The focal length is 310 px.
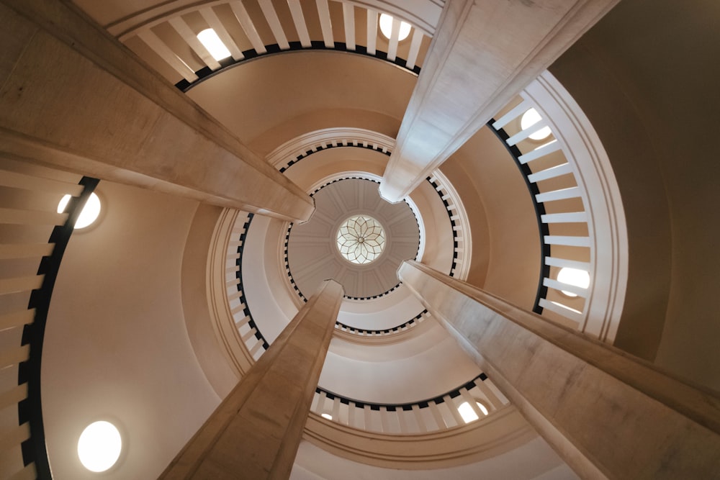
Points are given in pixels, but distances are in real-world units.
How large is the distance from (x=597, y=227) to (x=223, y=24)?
4538mm

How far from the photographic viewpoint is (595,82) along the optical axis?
105 inches

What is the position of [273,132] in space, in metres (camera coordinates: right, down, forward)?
(-1.50, -1.85, 5.40)

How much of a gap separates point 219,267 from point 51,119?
14.3 ft

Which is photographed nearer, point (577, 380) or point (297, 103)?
point (577, 380)

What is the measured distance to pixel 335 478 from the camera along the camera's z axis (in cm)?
468

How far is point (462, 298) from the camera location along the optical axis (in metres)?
3.81

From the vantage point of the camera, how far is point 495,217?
614cm

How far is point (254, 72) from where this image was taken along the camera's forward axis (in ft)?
14.2

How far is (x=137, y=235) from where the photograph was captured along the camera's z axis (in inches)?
162

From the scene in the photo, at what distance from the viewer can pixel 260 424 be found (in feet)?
5.91

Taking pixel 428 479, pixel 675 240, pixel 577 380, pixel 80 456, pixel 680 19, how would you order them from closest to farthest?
pixel 577 380, pixel 680 19, pixel 675 240, pixel 80 456, pixel 428 479

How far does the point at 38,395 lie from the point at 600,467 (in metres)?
4.67

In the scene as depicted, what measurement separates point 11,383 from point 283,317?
20.1ft

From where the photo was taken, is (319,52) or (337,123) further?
(337,123)

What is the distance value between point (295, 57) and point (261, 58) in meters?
0.68

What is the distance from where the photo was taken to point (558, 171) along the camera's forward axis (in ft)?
10.7

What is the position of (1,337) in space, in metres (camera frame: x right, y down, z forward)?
(-3.37, 0.91, 2.94)

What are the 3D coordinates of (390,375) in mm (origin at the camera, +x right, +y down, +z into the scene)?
(814, 3602, 8320)

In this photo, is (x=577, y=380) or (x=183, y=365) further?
(x=183, y=365)

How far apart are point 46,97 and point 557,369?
10.2 feet

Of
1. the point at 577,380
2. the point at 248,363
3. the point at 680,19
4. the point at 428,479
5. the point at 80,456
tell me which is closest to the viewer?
the point at 577,380

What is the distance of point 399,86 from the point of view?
4.87 metres
